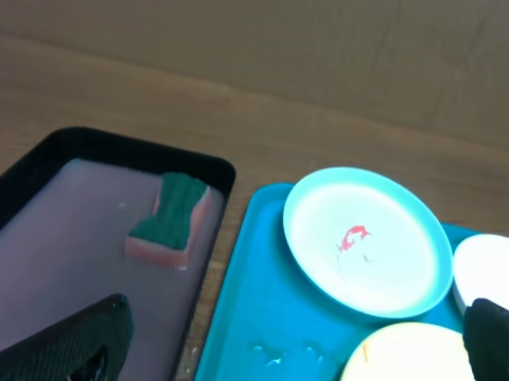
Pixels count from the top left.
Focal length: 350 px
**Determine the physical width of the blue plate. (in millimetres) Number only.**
187

